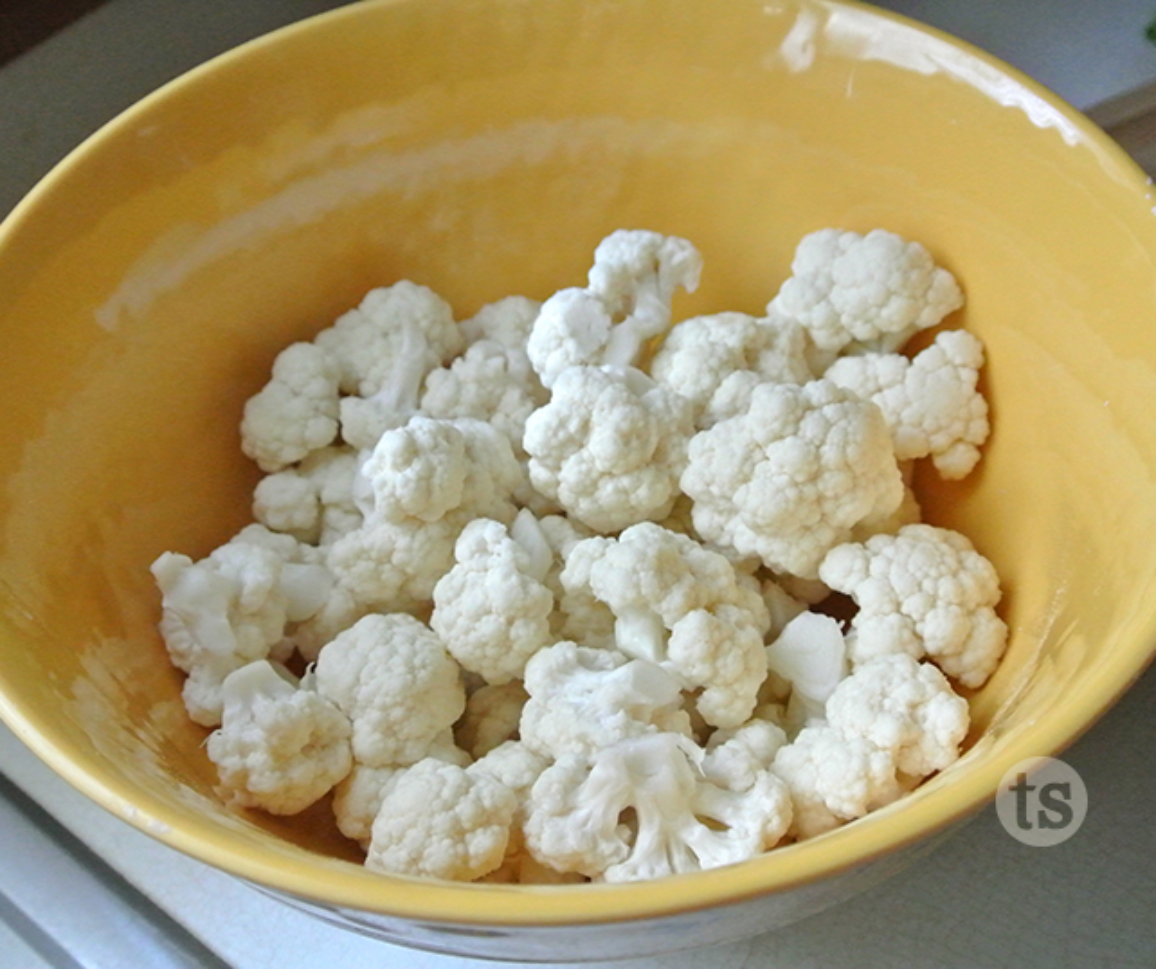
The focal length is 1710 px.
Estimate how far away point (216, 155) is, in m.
0.41
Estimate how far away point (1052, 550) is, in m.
0.38
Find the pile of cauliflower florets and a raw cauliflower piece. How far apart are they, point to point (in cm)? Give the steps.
Pile of cauliflower florets: at (600, 568), depth ≈ 37.9 cm
Raw cauliflower piece: at (656, 811), depth ≈ 35.5 cm
Difference in the image plane ≈ 5.1 cm
Depth difference = 37.9 − 35.5 = 2.4 cm
Total distance = √(difference in the image plane² + depth difference²) = √(5.1² + 2.4²) = 5.6 cm
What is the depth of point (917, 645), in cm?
37.9
